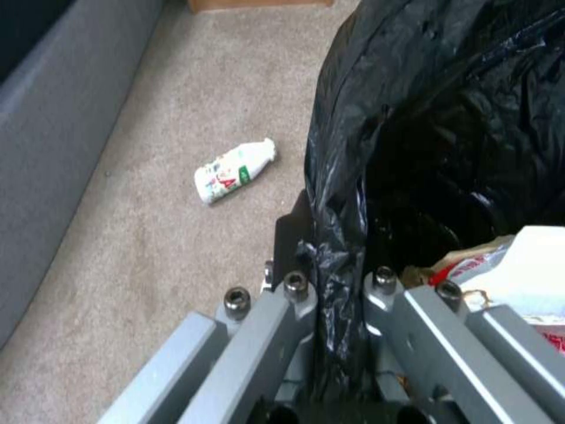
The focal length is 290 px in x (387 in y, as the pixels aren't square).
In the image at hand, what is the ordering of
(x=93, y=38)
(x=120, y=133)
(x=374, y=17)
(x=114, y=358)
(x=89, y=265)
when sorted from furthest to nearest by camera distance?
(x=120, y=133) > (x=93, y=38) > (x=89, y=265) > (x=114, y=358) > (x=374, y=17)

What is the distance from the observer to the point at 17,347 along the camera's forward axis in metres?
0.474

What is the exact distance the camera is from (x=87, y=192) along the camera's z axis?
59.4cm

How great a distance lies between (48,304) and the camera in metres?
0.498

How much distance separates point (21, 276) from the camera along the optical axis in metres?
0.481

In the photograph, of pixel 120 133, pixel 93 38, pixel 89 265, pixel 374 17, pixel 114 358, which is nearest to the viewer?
pixel 374 17

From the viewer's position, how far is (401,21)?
4.48 inches

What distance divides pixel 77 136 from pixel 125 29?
0.804ft

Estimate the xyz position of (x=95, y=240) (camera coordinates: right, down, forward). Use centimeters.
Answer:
(-35.1, 3.5, 53.8)

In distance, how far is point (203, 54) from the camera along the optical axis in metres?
0.729

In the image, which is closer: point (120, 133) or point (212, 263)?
point (212, 263)

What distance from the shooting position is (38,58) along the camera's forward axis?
0.473 meters

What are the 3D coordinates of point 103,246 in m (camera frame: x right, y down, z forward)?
(-0.330, 0.043, 0.530)

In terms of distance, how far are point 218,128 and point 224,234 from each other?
20.1cm

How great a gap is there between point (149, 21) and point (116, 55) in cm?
17.5

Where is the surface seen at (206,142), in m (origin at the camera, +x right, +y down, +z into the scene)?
(-0.155, -0.114, 0.595)

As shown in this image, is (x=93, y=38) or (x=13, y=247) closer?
(x=13, y=247)

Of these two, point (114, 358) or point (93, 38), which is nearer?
point (114, 358)

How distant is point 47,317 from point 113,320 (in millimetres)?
130

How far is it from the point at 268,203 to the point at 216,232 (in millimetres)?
98

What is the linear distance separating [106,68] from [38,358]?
1.460 ft

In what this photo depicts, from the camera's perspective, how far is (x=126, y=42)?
0.679m

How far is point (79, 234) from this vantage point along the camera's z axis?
550 mm
